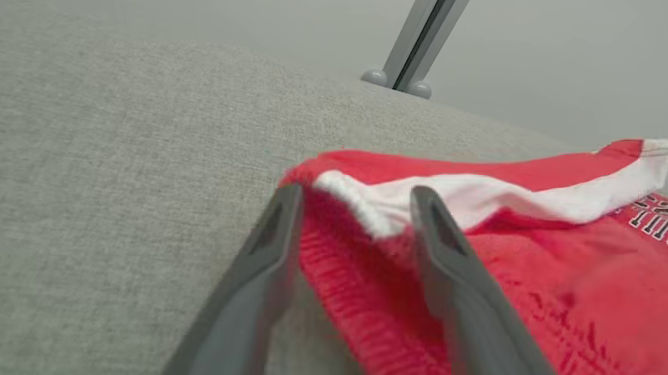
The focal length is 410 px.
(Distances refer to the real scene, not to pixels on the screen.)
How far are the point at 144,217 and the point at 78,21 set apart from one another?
140 mm

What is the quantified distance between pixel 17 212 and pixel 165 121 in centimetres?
6.8

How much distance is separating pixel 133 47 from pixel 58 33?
33mm

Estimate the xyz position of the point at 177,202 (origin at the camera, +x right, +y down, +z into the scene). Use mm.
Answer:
(-56, 5, 153)

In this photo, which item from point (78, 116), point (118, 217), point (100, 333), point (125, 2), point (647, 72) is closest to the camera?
point (100, 333)

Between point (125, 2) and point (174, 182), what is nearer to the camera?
point (174, 182)

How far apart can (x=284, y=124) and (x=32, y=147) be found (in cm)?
10.3

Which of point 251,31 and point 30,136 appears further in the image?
point 251,31

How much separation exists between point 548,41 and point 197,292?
0.622 metres

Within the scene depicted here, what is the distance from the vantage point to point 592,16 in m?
0.544

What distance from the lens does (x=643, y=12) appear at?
1.767ft

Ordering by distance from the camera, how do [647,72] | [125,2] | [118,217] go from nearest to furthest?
[118,217]
[125,2]
[647,72]

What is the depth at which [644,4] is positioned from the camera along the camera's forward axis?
532mm

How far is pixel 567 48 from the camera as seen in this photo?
22.82 inches

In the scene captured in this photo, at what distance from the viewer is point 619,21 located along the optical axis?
549mm

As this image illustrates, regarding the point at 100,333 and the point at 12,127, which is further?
the point at 12,127

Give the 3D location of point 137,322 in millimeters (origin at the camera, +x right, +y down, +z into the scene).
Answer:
(-55, 37, 120)

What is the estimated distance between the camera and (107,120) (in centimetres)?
17.2

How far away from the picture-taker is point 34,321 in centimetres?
11.2

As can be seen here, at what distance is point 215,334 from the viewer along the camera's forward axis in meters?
0.069

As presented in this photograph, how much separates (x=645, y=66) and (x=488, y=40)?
0.276 metres

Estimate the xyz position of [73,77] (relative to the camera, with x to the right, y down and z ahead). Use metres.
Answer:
(-0.114, -0.048, 0.185)

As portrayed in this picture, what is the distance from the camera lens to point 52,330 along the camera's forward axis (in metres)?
0.112
